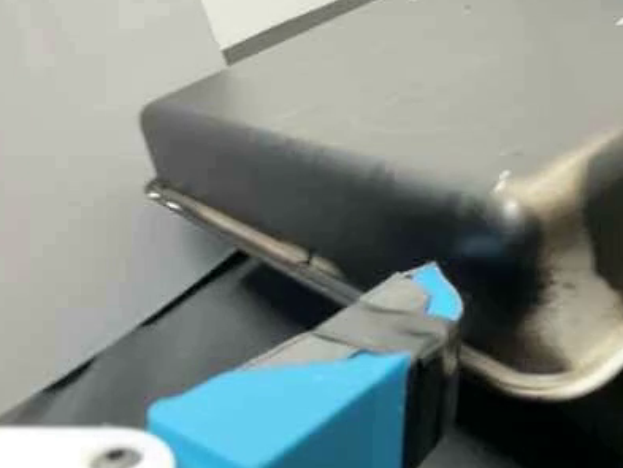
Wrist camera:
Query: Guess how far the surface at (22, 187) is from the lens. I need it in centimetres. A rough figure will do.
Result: 36
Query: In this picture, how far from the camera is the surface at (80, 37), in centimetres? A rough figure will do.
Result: 36
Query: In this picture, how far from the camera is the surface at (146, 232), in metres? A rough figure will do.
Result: 0.40
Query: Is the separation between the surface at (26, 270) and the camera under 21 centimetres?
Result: no
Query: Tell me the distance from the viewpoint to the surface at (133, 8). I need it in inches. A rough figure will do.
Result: 15
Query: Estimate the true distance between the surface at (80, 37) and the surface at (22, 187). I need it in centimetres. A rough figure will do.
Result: 8
